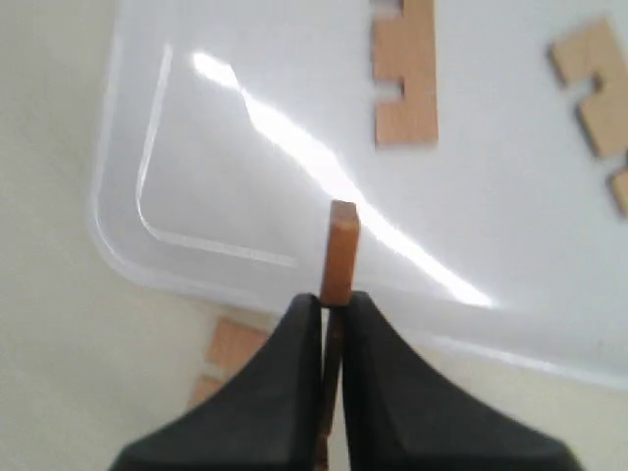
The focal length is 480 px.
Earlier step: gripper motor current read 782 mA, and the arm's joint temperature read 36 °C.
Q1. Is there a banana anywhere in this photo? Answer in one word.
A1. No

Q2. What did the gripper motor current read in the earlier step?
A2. The gripper motor current read 782 mA.

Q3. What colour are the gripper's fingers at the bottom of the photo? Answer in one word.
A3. Black

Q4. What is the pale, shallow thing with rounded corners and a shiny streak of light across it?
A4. It is a white plastic tray or bin.

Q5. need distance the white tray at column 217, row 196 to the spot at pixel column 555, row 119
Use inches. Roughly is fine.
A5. 6 in

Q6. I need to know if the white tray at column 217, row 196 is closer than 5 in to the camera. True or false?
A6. false

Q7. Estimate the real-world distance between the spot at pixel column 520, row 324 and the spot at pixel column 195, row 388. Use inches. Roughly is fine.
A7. 6 in

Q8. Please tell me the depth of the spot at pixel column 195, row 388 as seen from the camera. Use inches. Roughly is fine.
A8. 8 in

